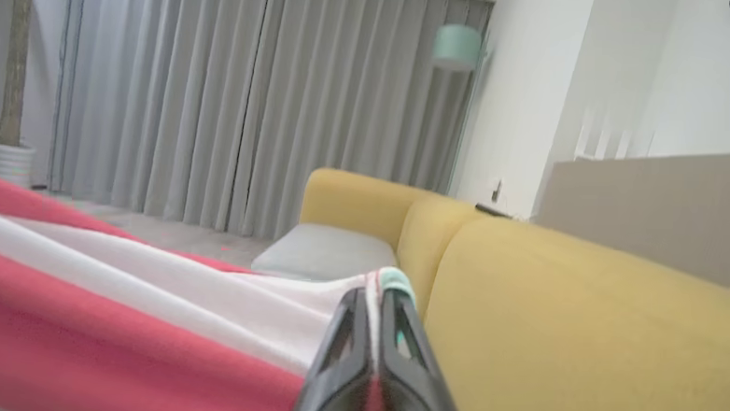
By my estimate, pixel (274, 3) is 3.44 m from the camera.
Comparing pixel (727, 182) and pixel (665, 344), the more distant object is pixel (727, 182).
Seen from the camera, pixel (333, 233) lies at a depth of 2.36 m.
Pixel (163, 204) has a depth from the camera of 3.51 m.
Going straight from pixel (333, 233) to pixel (274, 3) covers 1.96 m.
Pixel (244, 222) sits 3.53 m from the camera.
The estimated depth of pixel (655, 65) from the camera is 1.57 m.
